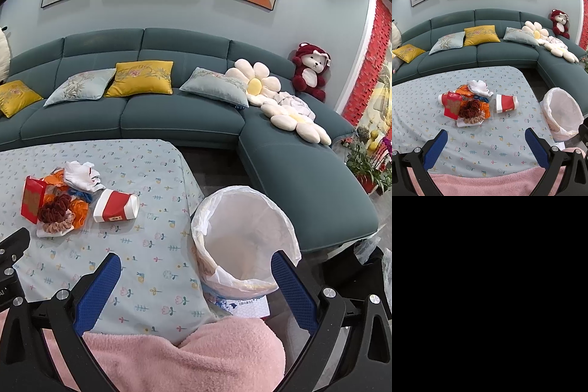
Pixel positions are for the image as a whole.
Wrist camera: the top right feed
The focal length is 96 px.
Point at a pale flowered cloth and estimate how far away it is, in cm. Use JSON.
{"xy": [477, 148], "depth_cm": 29.2}
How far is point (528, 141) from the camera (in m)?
0.102
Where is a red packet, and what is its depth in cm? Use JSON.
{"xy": [452, 105], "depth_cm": 31.8}
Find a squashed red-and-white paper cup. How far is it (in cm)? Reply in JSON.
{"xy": [506, 103], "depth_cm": 36.5}
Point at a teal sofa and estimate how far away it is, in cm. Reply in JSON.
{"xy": [479, 52], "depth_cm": 90.3}
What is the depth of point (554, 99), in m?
0.442
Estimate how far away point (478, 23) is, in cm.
108.5
